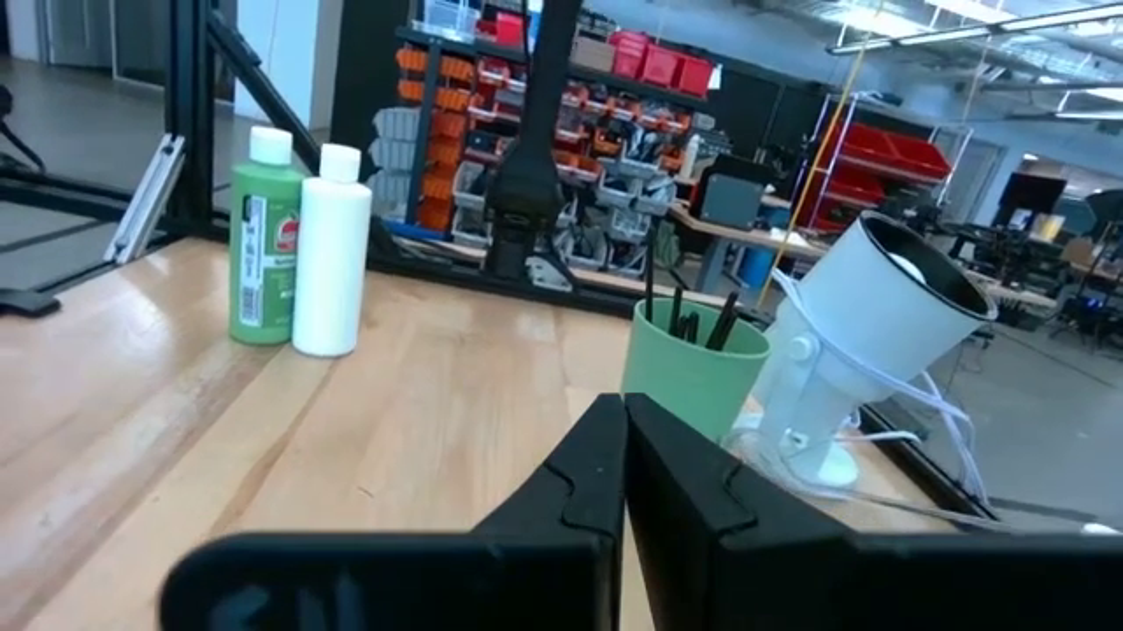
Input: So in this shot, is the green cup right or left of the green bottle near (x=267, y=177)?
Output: Right
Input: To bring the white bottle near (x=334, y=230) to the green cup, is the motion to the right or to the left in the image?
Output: Right
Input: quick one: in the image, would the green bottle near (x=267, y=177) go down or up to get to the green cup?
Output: Down
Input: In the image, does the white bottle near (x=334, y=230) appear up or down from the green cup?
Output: Up
